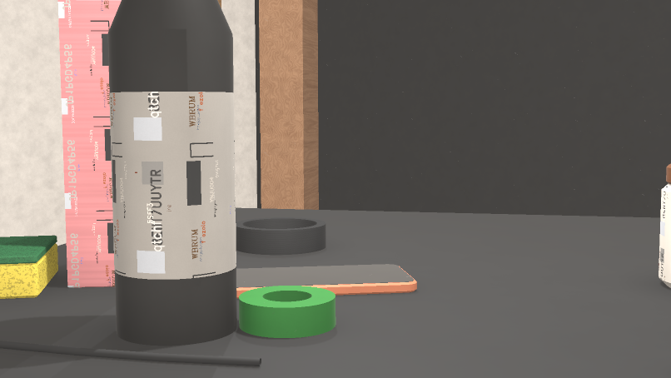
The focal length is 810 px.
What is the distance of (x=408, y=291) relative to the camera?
616 millimetres

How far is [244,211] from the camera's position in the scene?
3.654 feet

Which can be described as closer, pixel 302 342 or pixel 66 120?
pixel 302 342

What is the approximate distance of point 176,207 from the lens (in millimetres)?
471

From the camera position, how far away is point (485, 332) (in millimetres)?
507

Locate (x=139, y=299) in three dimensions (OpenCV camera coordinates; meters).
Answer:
(-0.117, 0.066, 0.479)

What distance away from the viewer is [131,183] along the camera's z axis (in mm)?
474

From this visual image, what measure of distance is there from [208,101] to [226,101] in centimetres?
1.6

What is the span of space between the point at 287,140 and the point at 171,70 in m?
1.717

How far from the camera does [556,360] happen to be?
45.1cm

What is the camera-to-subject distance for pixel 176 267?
0.474 metres

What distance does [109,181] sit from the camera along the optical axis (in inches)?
24.76

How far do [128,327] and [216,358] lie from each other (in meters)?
0.075

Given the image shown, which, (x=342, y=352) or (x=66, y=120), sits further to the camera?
(x=66, y=120)

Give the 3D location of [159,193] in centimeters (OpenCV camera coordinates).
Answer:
(-10.3, 0.3, 46.9)

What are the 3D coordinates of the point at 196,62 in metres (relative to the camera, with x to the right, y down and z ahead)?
(-0.081, -0.074, 0.468)

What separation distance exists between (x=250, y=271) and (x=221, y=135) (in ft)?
0.646

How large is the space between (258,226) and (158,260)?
0.377 m

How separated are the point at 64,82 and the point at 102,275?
15.4cm

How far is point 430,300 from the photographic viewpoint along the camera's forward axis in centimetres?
59.0
